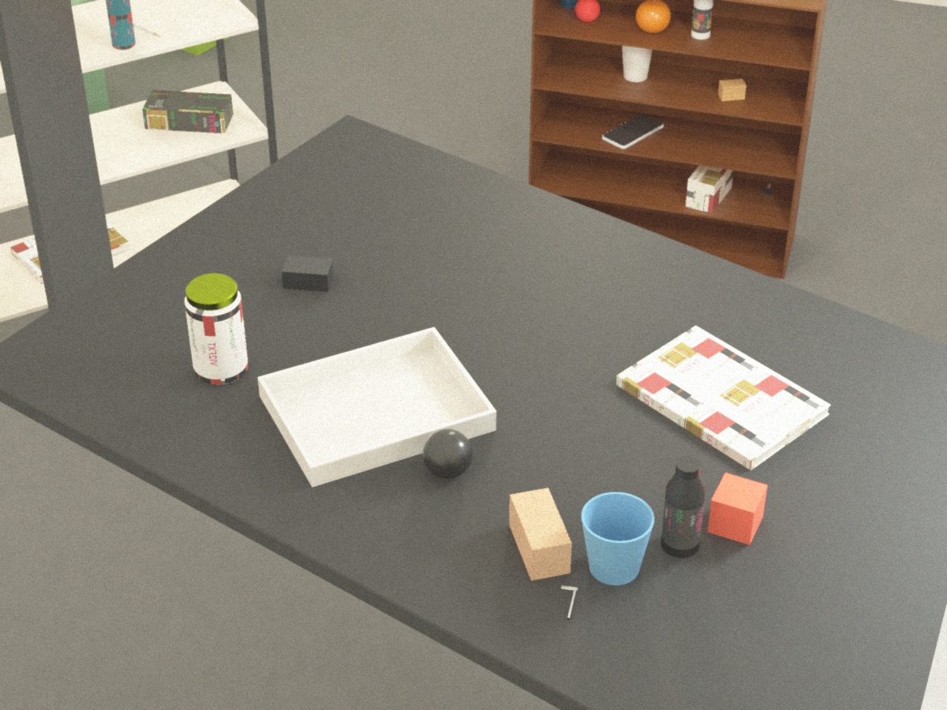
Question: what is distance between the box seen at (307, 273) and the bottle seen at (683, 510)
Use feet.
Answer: Around 2.5 feet.

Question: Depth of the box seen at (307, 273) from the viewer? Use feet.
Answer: Around 8.5 feet.

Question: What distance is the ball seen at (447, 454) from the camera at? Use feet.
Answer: Around 7.4 feet.

